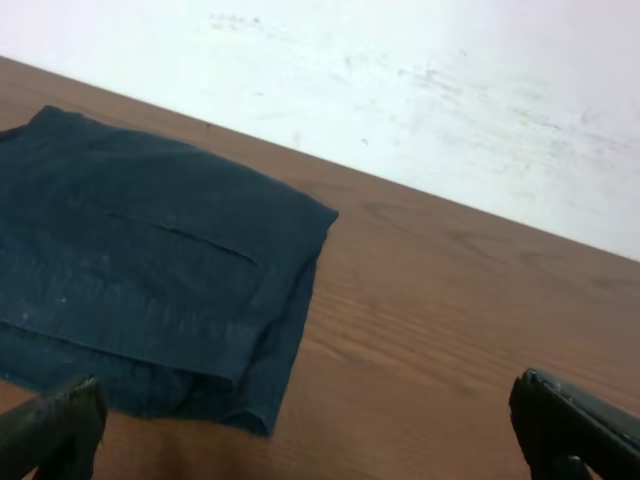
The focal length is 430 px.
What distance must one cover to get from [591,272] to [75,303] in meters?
0.575

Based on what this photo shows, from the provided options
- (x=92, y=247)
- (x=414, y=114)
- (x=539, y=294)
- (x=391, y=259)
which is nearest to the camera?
(x=92, y=247)

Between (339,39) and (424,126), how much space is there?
15.1cm

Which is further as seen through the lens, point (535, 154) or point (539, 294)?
point (535, 154)

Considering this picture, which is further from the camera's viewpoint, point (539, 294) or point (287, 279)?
point (539, 294)

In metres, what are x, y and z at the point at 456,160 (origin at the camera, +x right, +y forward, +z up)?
(0.180, 0.576, 0.105)

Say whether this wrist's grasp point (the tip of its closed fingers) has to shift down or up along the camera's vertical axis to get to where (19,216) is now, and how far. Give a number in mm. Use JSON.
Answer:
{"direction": "up", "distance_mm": 49}

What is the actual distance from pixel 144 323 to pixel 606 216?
24.07 inches

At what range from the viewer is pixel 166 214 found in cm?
31.1

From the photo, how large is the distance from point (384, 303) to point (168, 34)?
0.418 m

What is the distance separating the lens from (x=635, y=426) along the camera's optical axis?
0.071 m

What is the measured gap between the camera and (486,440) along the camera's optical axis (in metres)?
0.293

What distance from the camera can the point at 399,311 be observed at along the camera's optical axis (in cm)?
37.8

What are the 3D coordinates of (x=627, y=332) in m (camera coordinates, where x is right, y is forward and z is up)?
(0.326, 0.463, -0.098)

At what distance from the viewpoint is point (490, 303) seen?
0.429 meters

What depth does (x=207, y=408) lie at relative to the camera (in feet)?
0.787

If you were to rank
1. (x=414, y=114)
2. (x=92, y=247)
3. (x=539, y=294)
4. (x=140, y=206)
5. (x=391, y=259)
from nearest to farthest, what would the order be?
(x=92, y=247), (x=140, y=206), (x=391, y=259), (x=539, y=294), (x=414, y=114)

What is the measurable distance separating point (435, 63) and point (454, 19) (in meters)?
0.049

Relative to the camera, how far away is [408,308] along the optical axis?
0.385m

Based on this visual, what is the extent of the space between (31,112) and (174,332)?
1.227 feet

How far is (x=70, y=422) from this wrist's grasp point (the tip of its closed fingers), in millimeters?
47

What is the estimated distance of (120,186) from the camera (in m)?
0.315

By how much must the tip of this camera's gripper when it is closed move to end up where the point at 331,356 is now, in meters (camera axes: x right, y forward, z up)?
(0.011, 0.218, -0.050)

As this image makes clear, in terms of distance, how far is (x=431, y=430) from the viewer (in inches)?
11.32

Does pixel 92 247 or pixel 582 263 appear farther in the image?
pixel 582 263

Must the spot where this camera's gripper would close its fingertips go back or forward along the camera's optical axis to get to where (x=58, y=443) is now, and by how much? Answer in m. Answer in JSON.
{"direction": "back", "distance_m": 0.018}

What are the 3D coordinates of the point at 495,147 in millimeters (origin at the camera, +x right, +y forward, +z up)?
(226, 563, 120)
